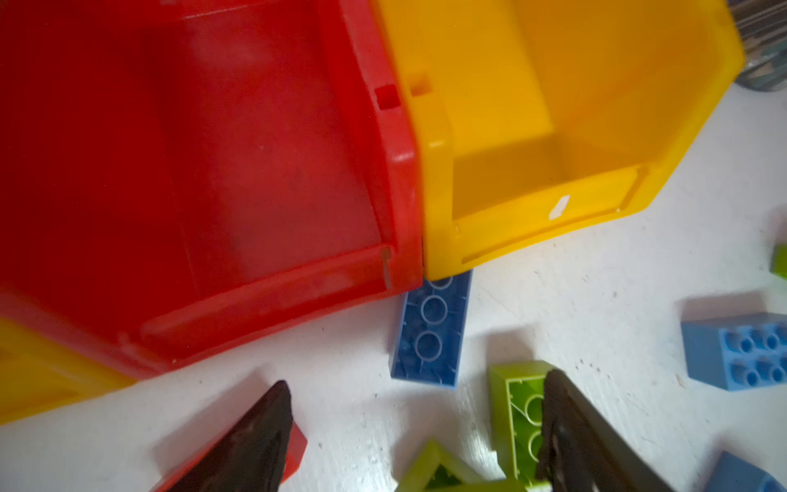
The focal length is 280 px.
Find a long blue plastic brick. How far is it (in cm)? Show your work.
Pixel: (429, 336)
Endpoints: (399, 320), (464, 330)
Size in the image = √((464 - 399)² + (330 - 320)²) = 66 px
True size ≈ 3.2 cm
Depth = focal length · true size / size in the image = 280 · 3.2 / 66 = 13.6 cm
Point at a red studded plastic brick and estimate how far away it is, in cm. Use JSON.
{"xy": [300, 445], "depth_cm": 13.6}
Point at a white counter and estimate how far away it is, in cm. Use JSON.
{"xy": [597, 277], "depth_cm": 16.7}
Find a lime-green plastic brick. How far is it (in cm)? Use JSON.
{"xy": [517, 409], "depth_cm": 13.7}
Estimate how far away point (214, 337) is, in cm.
11.0
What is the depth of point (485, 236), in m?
0.12
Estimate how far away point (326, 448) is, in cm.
14.4
